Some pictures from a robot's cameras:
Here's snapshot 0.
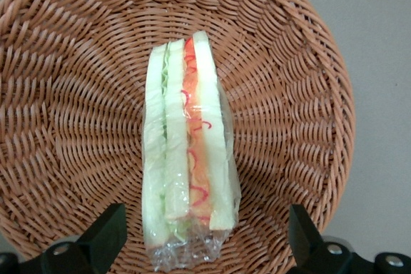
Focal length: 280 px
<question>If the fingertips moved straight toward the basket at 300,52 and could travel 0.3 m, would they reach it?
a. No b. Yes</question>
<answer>b. Yes</answer>
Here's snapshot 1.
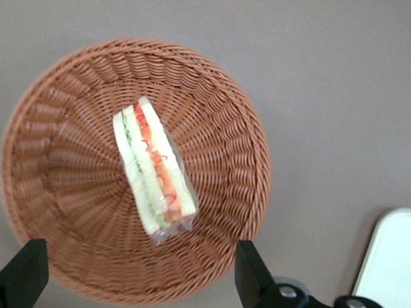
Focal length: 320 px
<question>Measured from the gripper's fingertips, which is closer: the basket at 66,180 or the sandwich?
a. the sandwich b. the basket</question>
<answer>a. the sandwich</answer>
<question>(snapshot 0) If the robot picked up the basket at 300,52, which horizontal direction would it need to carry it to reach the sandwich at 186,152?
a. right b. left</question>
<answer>b. left</answer>
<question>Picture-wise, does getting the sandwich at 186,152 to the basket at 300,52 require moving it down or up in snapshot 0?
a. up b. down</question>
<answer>a. up</answer>
